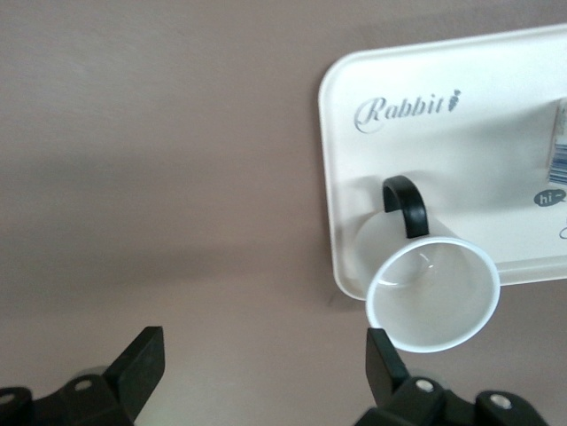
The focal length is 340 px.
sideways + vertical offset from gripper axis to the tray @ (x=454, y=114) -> 15.0 cm right; 13.6 cm up.
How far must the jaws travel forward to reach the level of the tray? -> Approximately 13.3 cm.
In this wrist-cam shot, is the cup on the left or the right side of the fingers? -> Right.
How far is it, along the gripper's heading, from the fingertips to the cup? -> Approximately 15.7 cm.
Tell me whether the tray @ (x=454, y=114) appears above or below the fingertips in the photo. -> Above.
